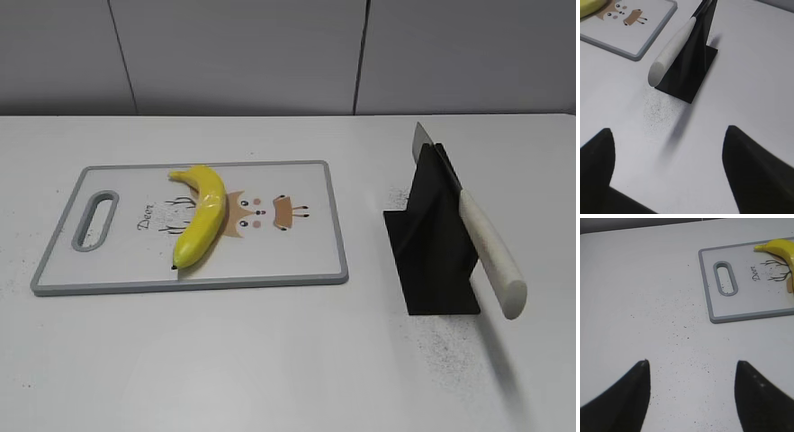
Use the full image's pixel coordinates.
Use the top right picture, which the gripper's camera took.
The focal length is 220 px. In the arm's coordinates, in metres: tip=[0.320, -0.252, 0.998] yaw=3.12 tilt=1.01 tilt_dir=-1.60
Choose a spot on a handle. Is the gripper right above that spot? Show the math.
Handle: at (672, 48)
Spot straight below the gripper: (667, 204)
Error right in the image ≈ 0.006 m
Error up in the image ≈ 0.158 m
Image right, in the arm's axes = (cos(yaw), sin(yaw)) = (cos(3.12), sin(3.12)) = (-1.000, 0.022)
Image up, in the arm's axes = (-sin(yaw), cos(yaw)) = (-0.022, -1.000)
Move = error right × image right + error up × image up = 0.006 × (-1.000, 0.022) + 0.158 × (-0.022, -1.000) = (-0.009, -0.158) m
Goal = tip + move = (0.320, -0.252) + (-0.009, -0.158) = (0.311, -0.410) m
Length of the move = √((-0.009)² + (-0.158)²) = 0.158 m
Lined up (within 0.02 m)? 0.158 ≥ 0.02, so no
